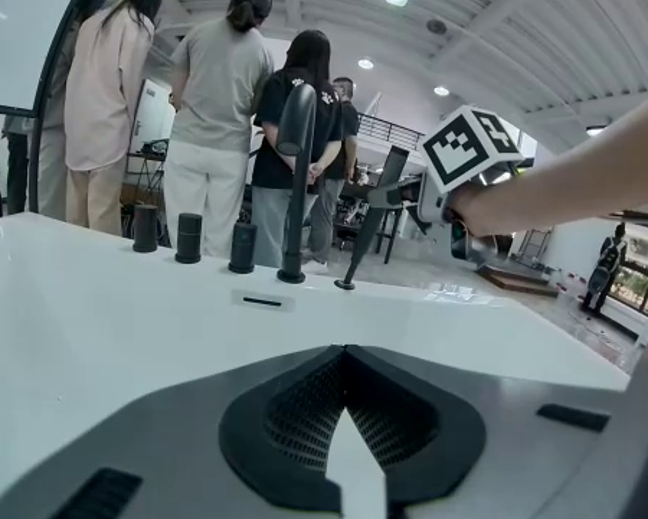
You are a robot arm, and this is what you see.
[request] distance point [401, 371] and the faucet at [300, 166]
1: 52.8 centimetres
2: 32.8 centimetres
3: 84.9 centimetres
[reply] 2
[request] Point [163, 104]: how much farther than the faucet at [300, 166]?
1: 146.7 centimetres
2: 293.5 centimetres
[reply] 2
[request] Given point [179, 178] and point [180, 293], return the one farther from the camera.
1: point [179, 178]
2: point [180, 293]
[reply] 1
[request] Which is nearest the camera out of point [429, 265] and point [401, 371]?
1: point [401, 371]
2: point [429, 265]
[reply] 1
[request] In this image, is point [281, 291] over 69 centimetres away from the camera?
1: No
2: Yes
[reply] 1
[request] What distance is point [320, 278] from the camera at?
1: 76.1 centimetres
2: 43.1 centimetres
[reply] 2
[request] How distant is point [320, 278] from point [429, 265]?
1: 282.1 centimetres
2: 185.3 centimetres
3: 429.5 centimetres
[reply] 1
